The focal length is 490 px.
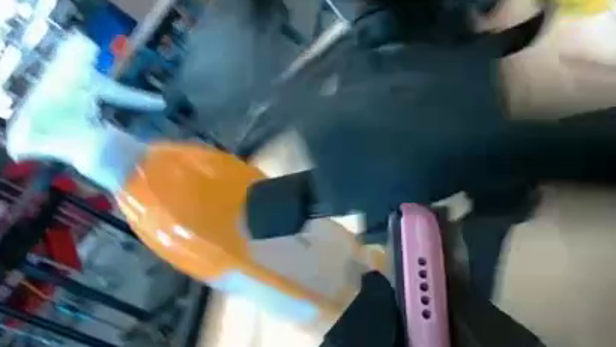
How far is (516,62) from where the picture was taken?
44.4 cm

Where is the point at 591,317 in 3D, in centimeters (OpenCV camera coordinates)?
(15.2, 7.7, 23.8)

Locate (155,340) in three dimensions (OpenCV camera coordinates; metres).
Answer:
(-0.962, 1.066, 3.158)

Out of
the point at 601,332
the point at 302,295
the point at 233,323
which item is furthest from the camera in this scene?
the point at 233,323

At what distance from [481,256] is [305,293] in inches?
6.17

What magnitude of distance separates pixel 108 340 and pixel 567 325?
12.335ft

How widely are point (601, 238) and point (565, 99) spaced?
0.138 meters

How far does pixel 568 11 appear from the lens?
1.400 ft

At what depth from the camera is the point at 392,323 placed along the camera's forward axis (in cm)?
7.8

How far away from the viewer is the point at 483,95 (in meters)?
0.165

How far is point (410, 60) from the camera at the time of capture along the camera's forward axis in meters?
0.174

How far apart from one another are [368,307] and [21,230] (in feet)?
11.633

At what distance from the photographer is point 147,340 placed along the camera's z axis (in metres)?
3.244

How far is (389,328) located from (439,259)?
0.067 ft

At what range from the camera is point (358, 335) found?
73 mm

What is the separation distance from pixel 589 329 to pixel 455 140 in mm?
159

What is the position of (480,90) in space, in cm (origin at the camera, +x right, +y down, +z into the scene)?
(6.0, -2.9, 16.6)

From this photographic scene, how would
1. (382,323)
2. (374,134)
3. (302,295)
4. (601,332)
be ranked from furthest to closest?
1. (302,295)
2. (601,332)
3. (374,134)
4. (382,323)

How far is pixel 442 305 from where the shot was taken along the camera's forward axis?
8.3 cm

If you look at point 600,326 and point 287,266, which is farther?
point 287,266

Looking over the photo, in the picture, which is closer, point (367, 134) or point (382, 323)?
point (382, 323)

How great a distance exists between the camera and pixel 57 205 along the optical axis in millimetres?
3462
